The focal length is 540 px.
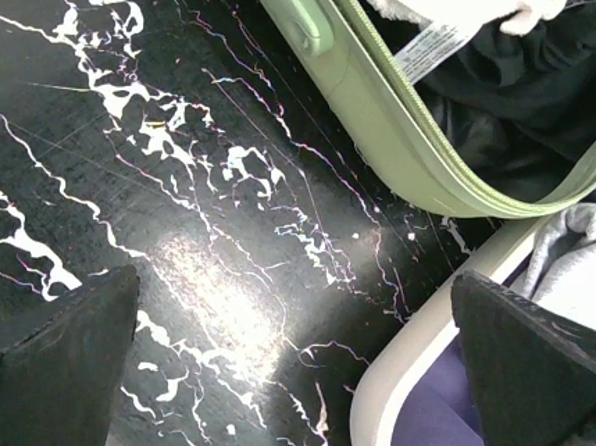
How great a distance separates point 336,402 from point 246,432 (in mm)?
67

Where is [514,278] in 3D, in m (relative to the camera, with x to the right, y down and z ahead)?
(0.145, 0.037, 0.362)

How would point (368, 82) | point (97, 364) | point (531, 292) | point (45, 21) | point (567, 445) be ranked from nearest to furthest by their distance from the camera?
point (567, 445) → point (97, 364) → point (368, 82) → point (45, 21) → point (531, 292)

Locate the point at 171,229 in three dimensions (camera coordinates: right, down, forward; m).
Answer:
(-0.079, 0.004, 0.339)

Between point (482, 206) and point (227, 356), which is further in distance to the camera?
point (227, 356)

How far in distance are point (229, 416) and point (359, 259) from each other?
139mm

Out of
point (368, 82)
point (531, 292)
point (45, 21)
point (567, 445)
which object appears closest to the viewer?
point (567, 445)

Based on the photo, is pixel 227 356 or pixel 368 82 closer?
pixel 368 82

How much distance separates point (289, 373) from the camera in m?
0.366

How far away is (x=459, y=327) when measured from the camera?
14.5 centimetres

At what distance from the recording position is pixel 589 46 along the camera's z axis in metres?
0.371

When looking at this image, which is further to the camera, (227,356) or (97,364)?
(227,356)

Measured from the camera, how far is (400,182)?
338 millimetres

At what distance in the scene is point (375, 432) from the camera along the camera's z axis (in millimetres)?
302

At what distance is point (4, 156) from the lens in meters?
0.303

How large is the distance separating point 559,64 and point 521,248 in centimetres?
13.1

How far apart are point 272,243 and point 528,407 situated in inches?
10.73

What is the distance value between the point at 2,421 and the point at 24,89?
0.901 ft

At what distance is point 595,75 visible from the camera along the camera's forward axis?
39.9cm

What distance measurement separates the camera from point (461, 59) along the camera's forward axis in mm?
353

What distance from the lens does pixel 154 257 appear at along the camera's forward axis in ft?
1.095

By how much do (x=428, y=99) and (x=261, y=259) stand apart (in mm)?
166

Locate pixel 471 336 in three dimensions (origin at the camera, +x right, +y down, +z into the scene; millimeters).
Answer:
(43, 28, 134)
